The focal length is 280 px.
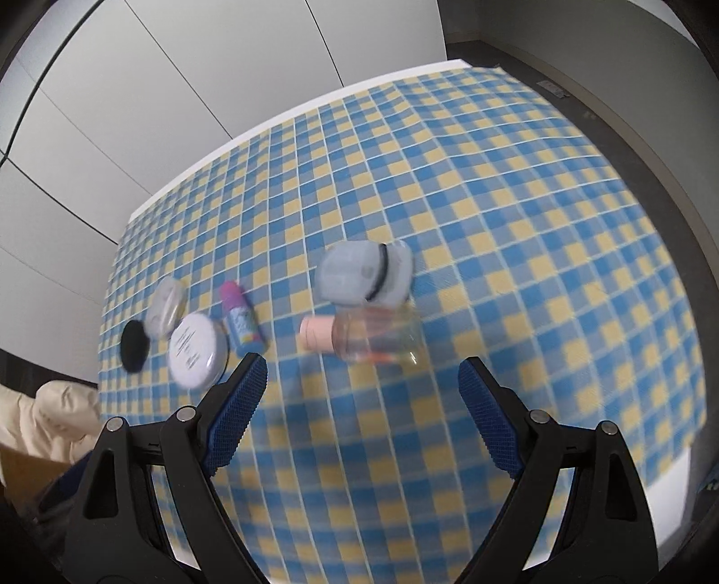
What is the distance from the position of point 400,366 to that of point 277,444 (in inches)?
3.48

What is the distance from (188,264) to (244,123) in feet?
2.955

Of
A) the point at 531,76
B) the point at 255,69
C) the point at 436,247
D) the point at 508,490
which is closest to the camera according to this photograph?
the point at 508,490

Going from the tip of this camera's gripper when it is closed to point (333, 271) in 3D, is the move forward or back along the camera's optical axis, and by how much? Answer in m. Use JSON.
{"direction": "forward", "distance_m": 0.031}

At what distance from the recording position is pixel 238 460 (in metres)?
0.142

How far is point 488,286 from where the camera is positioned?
143 mm

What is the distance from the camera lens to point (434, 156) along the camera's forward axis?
0.620 feet

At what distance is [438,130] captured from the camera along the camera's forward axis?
0.655 ft

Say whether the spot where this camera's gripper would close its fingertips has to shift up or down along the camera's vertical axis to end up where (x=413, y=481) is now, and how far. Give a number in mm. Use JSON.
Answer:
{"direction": "down", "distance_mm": 64}

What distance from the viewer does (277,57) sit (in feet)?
2.174

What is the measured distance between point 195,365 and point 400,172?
0.202 m

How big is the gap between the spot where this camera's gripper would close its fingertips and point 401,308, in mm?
37

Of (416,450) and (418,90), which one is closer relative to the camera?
(416,450)

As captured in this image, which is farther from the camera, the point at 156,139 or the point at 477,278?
the point at 156,139

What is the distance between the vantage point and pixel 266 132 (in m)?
0.275

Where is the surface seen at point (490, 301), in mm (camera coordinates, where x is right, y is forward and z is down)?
(71, 139, 9)

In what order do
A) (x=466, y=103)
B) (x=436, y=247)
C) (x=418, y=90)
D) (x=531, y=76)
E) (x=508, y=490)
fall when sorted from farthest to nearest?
(x=531, y=76)
(x=418, y=90)
(x=466, y=103)
(x=436, y=247)
(x=508, y=490)

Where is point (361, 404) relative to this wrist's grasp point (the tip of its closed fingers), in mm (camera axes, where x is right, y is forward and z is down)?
(-1, 9, 27)

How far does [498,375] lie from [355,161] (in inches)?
7.26

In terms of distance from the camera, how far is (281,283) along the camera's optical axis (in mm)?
183

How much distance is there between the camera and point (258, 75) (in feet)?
2.293

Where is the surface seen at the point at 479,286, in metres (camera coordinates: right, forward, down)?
(0.066, 0.144, 0.001)

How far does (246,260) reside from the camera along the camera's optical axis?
20.1 cm

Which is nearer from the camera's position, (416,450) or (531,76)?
(416,450)

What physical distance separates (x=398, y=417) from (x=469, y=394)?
1.83 inches

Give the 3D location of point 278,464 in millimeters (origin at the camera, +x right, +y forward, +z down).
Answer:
(-49, 136, 107)

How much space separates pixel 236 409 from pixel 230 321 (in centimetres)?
10.1
